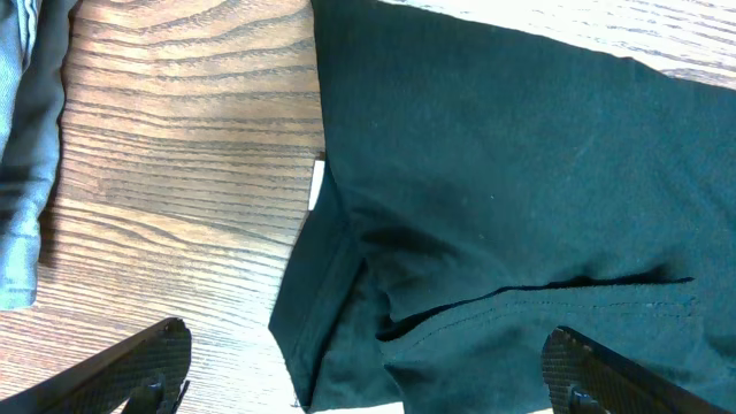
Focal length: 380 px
If this image were split down the middle into two tiles, which tile would lack the part of the dark cloth at (524, 212), right or left? Return JSON. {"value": "left"}
If the photo were flipped vertically, which side would the dark cloth at (524, 212) be on, right or left? Return JSON. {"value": "right"}
